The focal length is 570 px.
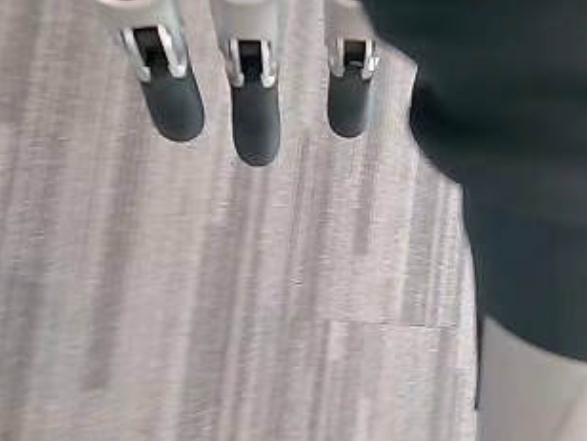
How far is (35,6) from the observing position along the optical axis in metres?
0.570

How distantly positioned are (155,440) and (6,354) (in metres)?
0.172

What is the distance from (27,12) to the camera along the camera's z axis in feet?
1.854

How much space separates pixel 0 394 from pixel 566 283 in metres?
0.587

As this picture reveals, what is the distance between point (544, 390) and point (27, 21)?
0.600 metres

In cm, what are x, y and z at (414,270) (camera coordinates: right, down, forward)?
(17.3, 7.1, 80.4)

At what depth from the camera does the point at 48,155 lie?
0.573 m

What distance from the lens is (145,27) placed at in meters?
0.139

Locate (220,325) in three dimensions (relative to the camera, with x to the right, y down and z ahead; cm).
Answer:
(-8.3, 12.0, 65.9)

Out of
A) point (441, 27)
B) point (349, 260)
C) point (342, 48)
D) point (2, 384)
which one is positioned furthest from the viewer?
point (349, 260)

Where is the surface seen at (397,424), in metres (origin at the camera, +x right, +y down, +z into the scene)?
(0.146, 0.288, 0.784)

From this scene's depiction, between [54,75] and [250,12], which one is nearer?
[250,12]

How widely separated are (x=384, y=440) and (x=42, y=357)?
451mm

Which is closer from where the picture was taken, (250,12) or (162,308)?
(250,12)

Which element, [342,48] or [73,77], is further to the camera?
[73,77]

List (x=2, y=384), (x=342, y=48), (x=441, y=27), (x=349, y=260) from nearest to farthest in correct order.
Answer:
(x=441, y=27), (x=342, y=48), (x=2, y=384), (x=349, y=260)

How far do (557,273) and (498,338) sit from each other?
1.1 cm

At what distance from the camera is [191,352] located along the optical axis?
0.640 m

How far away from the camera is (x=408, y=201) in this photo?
0.804 meters

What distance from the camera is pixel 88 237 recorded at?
0.590 meters

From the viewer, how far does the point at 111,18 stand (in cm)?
13.4

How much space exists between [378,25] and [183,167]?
59.5 centimetres

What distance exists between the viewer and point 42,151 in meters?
0.571
